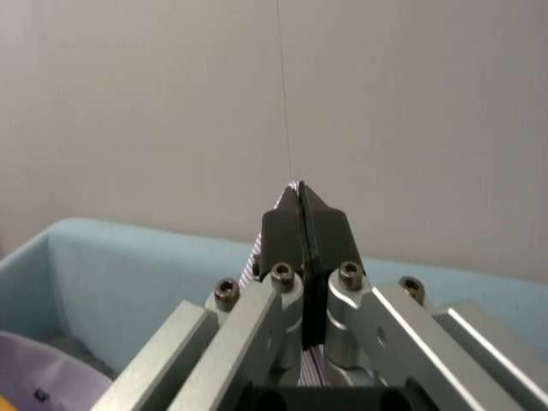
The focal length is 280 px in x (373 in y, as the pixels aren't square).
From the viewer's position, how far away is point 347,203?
0.536 metres

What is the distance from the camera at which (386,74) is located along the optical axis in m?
0.453

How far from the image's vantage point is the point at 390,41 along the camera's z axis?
44.3 centimetres

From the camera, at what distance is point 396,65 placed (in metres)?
0.444
